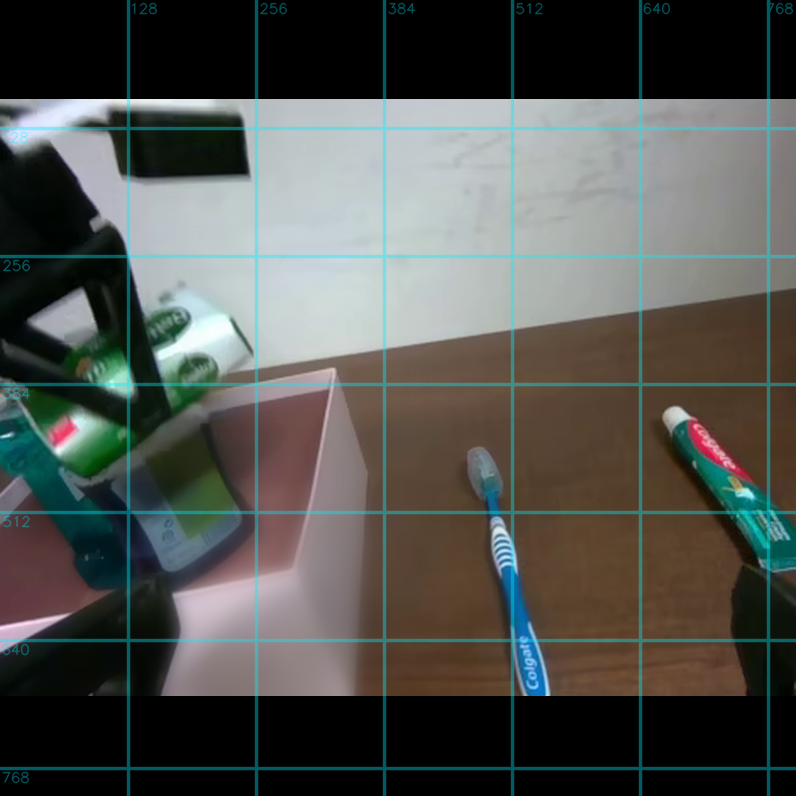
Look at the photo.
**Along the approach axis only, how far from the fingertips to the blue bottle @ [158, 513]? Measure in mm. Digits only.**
197

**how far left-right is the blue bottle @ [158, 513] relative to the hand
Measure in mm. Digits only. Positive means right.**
-169

